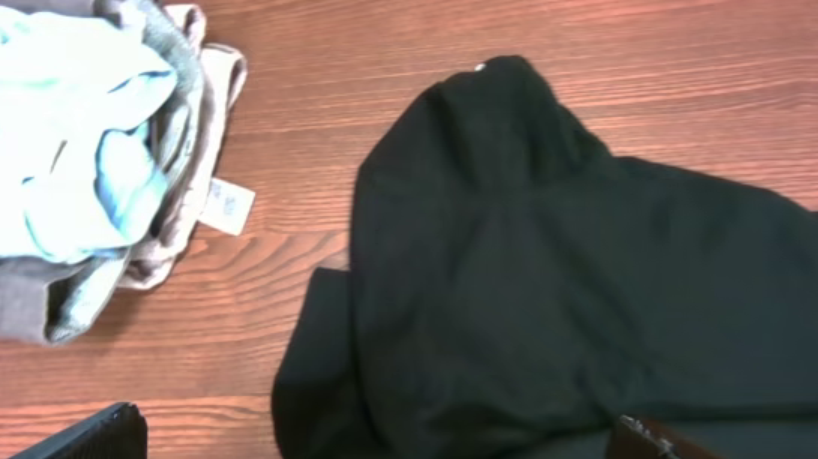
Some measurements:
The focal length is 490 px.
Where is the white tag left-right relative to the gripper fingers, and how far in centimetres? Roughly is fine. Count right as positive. -12
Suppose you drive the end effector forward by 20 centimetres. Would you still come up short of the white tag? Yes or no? Yes
